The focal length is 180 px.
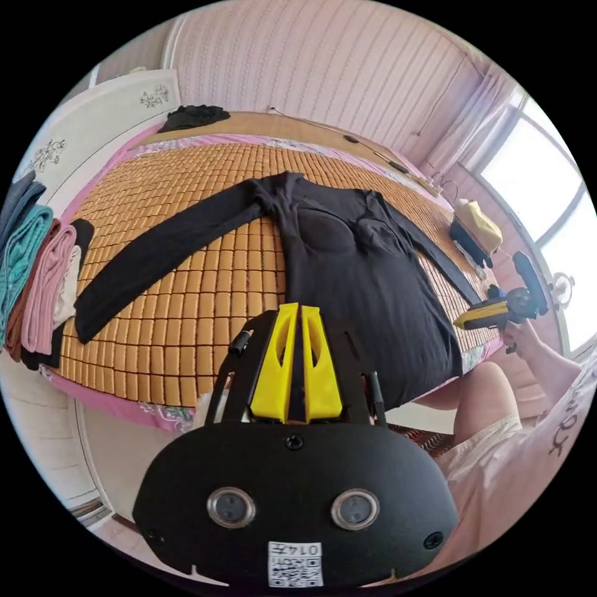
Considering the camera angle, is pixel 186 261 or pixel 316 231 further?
pixel 316 231

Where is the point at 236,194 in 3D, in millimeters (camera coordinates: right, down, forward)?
(-126, -215, 290)

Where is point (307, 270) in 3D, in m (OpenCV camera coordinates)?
(0.011, -0.051, 0.258)

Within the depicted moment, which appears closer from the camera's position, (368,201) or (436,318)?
(436,318)

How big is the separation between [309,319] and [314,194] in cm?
36.7

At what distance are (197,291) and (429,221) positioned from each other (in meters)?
0.809

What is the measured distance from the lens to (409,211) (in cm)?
51.1

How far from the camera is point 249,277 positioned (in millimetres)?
236

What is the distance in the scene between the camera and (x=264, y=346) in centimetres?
8.7

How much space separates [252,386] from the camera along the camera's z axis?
6.8cm

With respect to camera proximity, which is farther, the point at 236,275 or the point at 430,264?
the point at 430,264

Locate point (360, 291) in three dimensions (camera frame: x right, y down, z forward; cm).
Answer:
(9.6, -2.1, 26.7)

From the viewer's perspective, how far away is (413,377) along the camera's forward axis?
24.0 centimetres

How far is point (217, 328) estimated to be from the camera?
19.8 cm

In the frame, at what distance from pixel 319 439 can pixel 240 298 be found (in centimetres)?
20.0

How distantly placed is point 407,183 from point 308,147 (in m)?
0.560

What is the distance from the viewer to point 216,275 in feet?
0.741

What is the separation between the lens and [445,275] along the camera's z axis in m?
0.389

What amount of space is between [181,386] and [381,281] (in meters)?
0.333

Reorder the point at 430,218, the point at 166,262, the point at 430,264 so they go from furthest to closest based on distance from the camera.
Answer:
the point at 430,218 > the point at 430,264 > the point at 166,262

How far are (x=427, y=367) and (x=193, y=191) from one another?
568 mm

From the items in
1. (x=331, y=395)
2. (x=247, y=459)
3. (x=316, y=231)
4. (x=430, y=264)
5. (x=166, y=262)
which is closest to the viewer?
(x=247, y=459)

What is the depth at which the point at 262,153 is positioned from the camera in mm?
418
